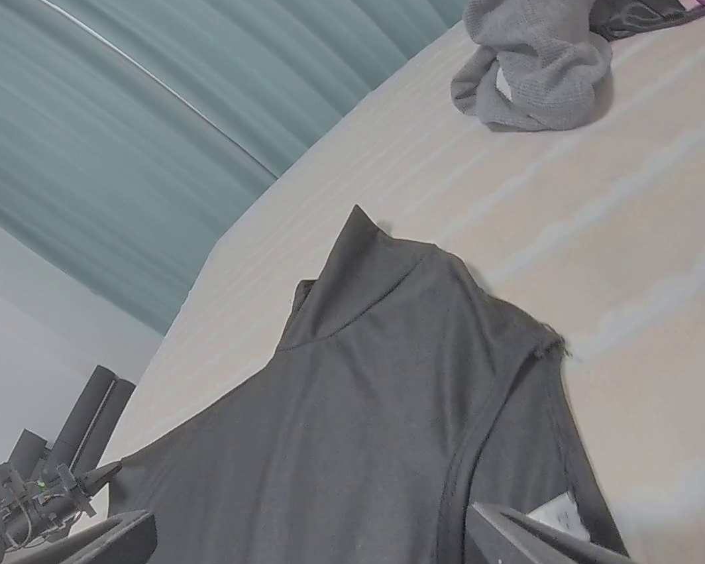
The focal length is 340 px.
the surface at (102, 386) to the surface at (378, 462) dist ... 243.0 centimetres
the surface at (228, 37) to the surface at (317, 550) dist ... 165.5 centimetres
the surface at (167, 537) to the surface at (115, 322) dist ... 242.9 centimetres
the surface at (167, 537) distance from lens ... 25.3 centimetres
greater camera distance (the surface at (228, 37), the surface at (102, 386)) ... The surface at (102, 386)
depth to the surface at (378, 462) ... 17.3 centimetres
closer one (the surface at (376, 444), the surface at (115, 322)) ... The surface at (376, 444)
